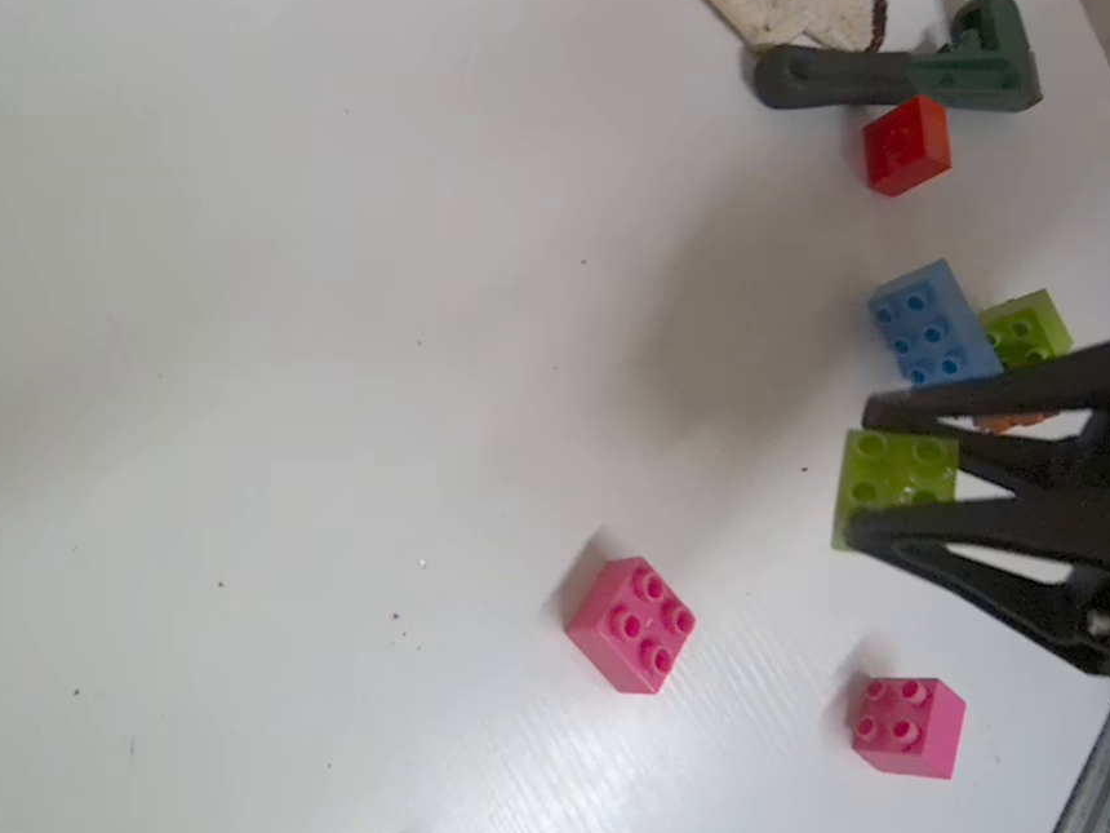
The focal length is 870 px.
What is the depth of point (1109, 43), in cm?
64.5
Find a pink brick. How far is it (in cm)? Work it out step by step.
Location: (627, 629)
Edge pixels: (592, 586), (671, 665)
Size in the image = sqrt((671 - 592)**2 + (665 - 586)**2) = 112 px
Real size ~ 3.6 cm
Distance = focal length * real size / size in the image = 870 * 3.6 / 112 = 28.0 cm
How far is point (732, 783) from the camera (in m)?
0.32
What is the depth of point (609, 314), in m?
0.33
